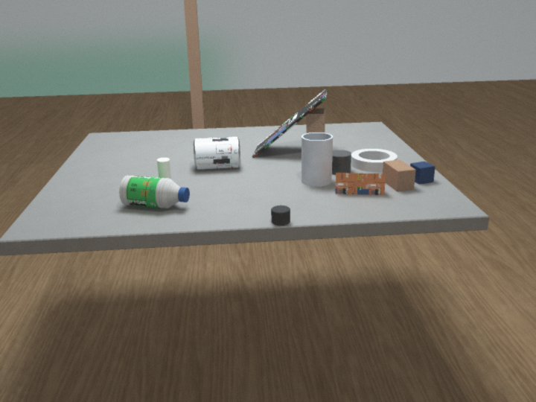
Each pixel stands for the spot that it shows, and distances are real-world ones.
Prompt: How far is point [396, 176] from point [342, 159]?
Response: About 0.145 m

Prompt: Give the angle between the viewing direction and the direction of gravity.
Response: About 68°

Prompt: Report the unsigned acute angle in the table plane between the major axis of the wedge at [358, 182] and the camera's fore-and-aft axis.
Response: About 83°

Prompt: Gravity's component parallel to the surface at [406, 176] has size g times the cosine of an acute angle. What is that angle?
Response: About 0°

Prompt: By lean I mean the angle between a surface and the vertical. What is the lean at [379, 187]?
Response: About 0°

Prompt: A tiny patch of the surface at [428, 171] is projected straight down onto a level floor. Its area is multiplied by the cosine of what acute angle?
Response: About 89°

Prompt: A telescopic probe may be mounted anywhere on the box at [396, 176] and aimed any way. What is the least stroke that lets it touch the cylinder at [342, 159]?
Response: About 0.084 m

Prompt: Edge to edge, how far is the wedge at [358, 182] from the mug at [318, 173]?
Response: About 0.026 m

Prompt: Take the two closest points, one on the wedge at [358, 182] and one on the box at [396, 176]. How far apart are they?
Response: About 0.022 m

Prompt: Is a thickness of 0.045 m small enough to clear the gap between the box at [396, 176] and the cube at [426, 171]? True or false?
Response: False

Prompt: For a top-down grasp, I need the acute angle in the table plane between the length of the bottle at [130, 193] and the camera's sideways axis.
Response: About 14°

